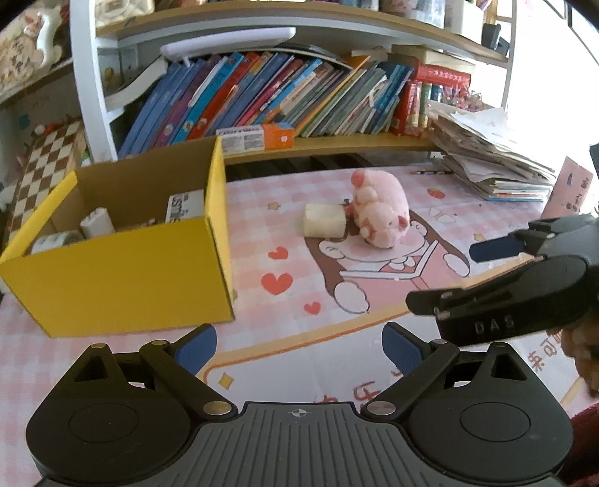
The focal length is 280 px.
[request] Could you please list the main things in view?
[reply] Books, shelves, yellow box, pink plush toy, white roll, paper stack, black grippers
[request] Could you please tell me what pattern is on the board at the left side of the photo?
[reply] A checkered pattern
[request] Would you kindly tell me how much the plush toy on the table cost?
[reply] Sorry, the photo can't show its price.
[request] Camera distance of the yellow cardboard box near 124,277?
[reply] 19.4 cm from the camera.
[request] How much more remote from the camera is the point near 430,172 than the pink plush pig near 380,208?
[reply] The point near 430,172 sits 22.4 cm further back.
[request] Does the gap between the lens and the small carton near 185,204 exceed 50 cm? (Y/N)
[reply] N
